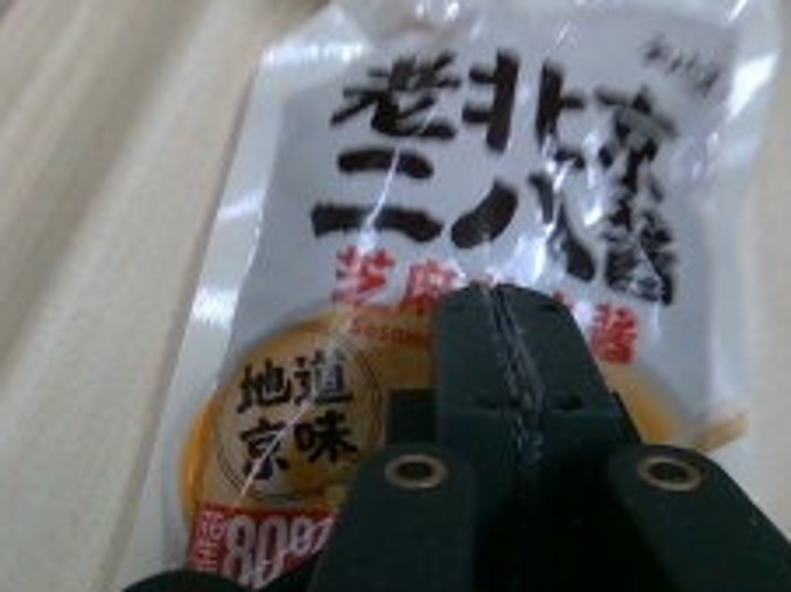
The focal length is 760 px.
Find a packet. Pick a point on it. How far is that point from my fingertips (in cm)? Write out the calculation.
Where the fingertips would meet: at (491, 352), depth ≈ 11.4 cm
Packet: at (502, 131), depth ≈ 11.7 cm
Forward = object depth - fingertip depth = 11.7 - 11.4 = 0.3 cm
Right of the fingertips ≈ 0.2 cm
Down from the fingertips ≈ -3.4 cm
Total distance = sqrt(forward^2 + right^2 + down^2) = sqrt(0.3^2 + 0.2^2 + (-3.4)^2) = 3.4 cm
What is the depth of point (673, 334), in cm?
11.9
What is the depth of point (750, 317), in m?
0.137
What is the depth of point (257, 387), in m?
0.105
